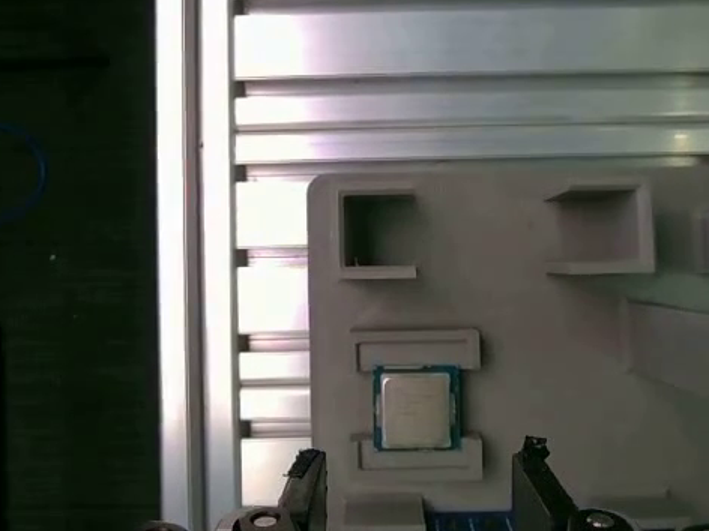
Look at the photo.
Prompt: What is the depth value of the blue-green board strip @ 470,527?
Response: Maybe 26 cm.

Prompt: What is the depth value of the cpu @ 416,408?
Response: Maybe 26 cm.

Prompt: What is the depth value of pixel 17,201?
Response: Maybe 118 cm.

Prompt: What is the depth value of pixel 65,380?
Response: Maybe 118 cm.

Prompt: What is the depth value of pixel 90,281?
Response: Maybe 117 cm.

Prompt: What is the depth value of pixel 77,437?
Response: Maybe 118 cm.

